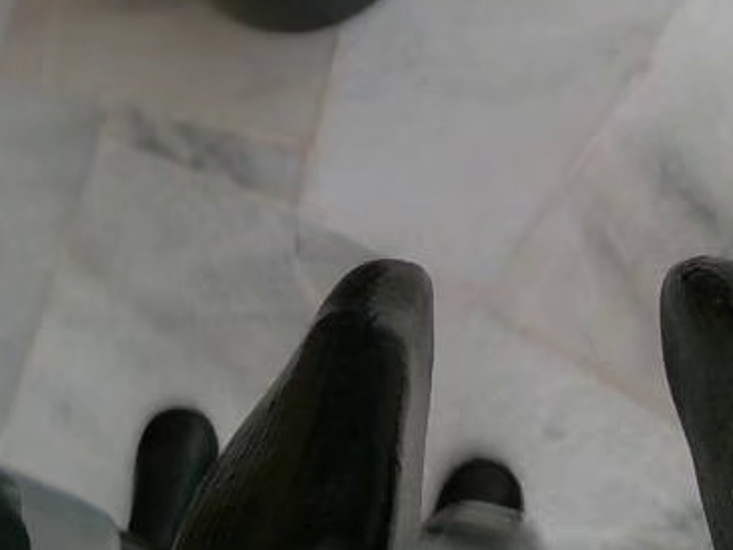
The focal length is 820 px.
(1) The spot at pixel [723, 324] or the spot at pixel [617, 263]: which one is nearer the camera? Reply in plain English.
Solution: It looks like the spot at pixel [723, 324] is nearer.
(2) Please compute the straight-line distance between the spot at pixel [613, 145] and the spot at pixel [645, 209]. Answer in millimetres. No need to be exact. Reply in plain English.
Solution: My estimate is 59 millimeters.
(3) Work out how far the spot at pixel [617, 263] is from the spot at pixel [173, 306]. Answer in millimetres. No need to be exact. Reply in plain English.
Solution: Best guess: 383 millimeters.
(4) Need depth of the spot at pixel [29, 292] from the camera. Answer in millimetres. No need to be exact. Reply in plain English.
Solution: It's roughly 750 millimeters from the lens.
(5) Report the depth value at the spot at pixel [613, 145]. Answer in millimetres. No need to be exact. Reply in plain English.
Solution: Close to 650 millimeters.
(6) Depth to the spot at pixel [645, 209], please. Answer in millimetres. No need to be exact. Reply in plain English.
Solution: Depth: 646 millimeters.
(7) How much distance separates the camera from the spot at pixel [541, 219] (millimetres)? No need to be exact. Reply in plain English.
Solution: The depth is 688 millimeters.
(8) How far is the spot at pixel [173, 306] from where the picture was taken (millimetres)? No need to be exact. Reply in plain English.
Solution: That's 727 millimeters.
